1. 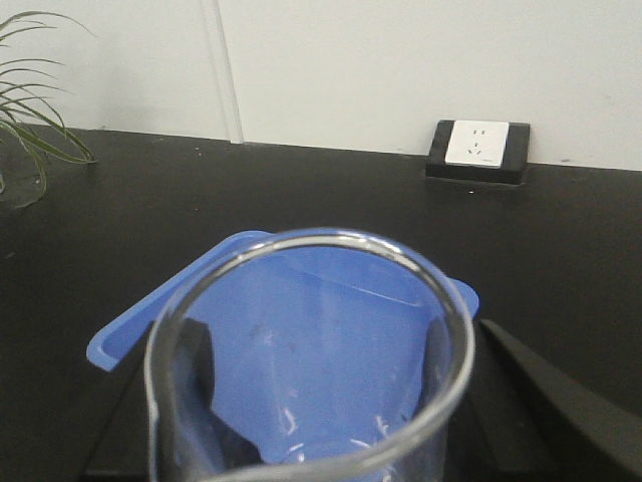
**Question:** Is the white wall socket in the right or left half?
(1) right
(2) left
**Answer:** 1

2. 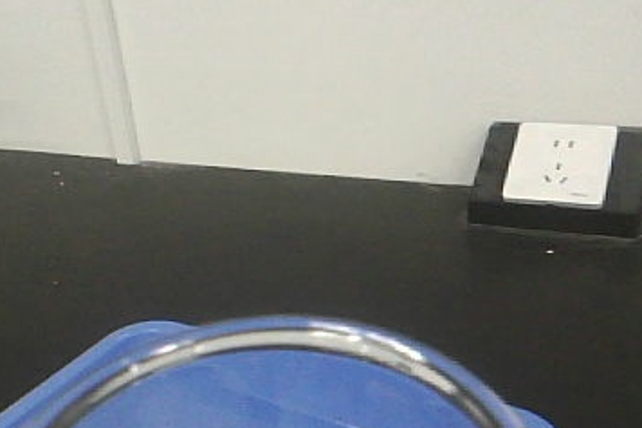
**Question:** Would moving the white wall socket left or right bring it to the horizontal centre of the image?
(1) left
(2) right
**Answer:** 1

